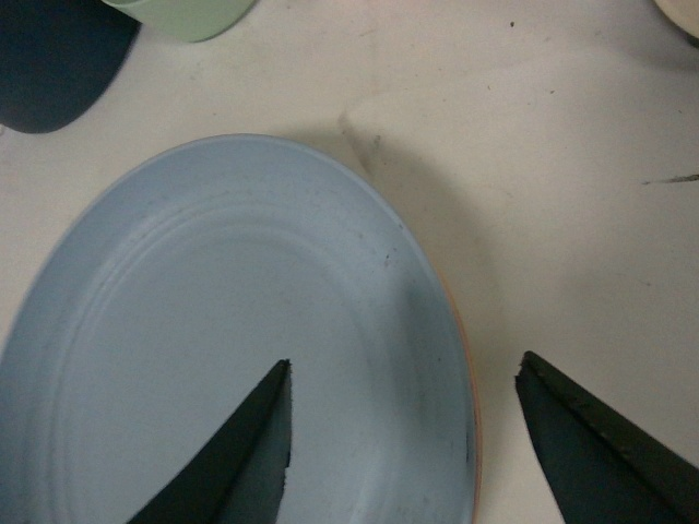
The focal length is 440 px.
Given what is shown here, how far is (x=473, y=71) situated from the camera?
0.193 m

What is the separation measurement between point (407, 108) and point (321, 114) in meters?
0.046

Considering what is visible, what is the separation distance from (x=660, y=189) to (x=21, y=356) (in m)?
0.292

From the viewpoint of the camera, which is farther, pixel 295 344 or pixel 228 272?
pixel 228 272

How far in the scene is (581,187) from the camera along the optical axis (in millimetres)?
160

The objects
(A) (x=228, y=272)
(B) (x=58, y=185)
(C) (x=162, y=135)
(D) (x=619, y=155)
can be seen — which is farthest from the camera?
(B) (x=58, y=185)

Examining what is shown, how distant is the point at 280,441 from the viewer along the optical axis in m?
0.089

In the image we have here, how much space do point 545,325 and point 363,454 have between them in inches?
3.18

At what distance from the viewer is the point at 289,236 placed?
0.634 ft

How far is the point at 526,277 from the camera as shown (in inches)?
6.33

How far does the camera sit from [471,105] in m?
0.189

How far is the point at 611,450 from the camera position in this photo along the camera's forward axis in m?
0.071

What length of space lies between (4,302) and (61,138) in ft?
0.417

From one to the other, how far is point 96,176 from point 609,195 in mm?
301

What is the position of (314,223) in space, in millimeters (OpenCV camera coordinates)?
(-15, -19, 185)

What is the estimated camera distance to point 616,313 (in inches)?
5.73

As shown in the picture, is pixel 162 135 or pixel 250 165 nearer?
pixel 250 165

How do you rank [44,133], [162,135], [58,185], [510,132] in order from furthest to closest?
[44,133] > [58,185] > [162,135] > [510,132]

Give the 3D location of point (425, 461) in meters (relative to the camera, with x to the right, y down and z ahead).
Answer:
(0.024, 0.063, 0.140)

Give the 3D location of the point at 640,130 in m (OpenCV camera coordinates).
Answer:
(0.105, -0.050, 0.156)

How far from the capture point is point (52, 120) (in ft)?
1.034

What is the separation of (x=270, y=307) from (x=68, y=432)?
0.126m

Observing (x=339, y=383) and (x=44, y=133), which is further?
(x=44, y=133)
